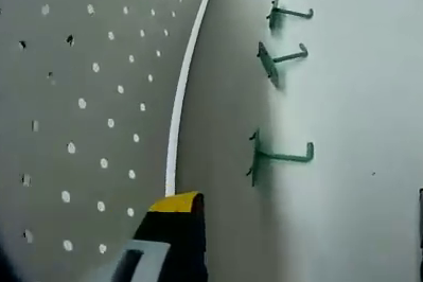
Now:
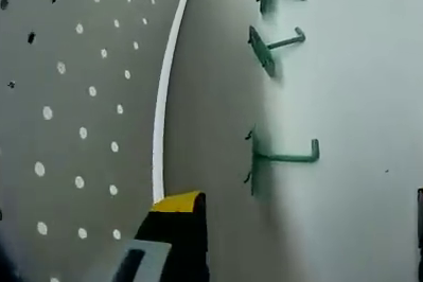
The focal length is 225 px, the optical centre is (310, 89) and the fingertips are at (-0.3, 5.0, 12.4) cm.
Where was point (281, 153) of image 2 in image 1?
[280, 152]
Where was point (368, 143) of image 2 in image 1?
[360, 147]
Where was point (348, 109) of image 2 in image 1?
[343, 117]
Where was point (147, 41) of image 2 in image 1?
[167, 51]
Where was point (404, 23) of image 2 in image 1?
[402, 41]
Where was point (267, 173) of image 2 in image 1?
[267, 170]
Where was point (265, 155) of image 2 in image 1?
[266, 153]
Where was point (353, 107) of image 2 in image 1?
[348, 115]
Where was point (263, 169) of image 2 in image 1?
[263, 166]
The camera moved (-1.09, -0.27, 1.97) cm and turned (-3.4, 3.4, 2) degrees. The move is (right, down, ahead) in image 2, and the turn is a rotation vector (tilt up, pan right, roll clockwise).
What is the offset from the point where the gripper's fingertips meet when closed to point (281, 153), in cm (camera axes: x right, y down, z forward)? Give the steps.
Match in image 1: (280, 152)
Lens distortion: too large to triangulate
Estimated depth ~ 14.0 cm
Right of the camera ~ -1.9 cm
Down from the camera ~ 4.1 cm
From the fingertips = (right, down, depth) - fingertips = (-1.9, 4.1, 14.0) - (-0.3, 5.0, 12.4) = (-1.6, -0.9, 1.6) cm
Between the fingers? no
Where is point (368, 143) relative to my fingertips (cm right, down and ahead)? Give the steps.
Match in image 1: (360, 147)
Lens distortion: small
With the camera's turn undone = (360, 147) rotated by (3.4, -3.4, -2) degrees = (347, 131)
Shift in x = 347 - 368 = -21 px
Pixels from centre = 347 - 310 = 37 px
Depth = (focal length * move right - pixels from centre * move ahead) / shift = (225 * (-1.09) - 37 * 1.97) / (-21) = (-245.25 - 72.89) / (-21) = -318.14 / (-21) = 15.1 cm
Right of the camera ~ 4.1 cm
Down from the camera ~ 3.8 cm
From the fingertips = (right, down, depth) - fingertips = (4.1, 3.8, 15.1) - (-0.3, 5.0, 12.4) = (4.4, -1.2, 2.7) cm
Between the fingers? no
